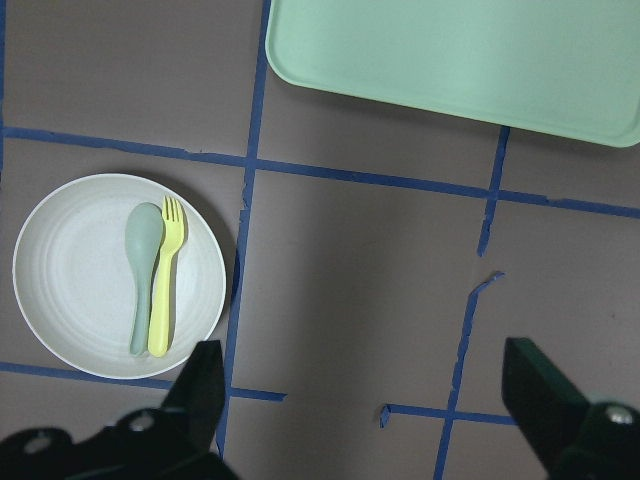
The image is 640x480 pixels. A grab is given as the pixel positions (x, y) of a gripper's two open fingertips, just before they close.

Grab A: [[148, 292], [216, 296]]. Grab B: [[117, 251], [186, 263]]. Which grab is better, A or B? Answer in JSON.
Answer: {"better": "B", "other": "too_narrow"}

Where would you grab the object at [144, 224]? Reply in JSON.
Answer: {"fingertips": [[109, 258], [195, 279]]}

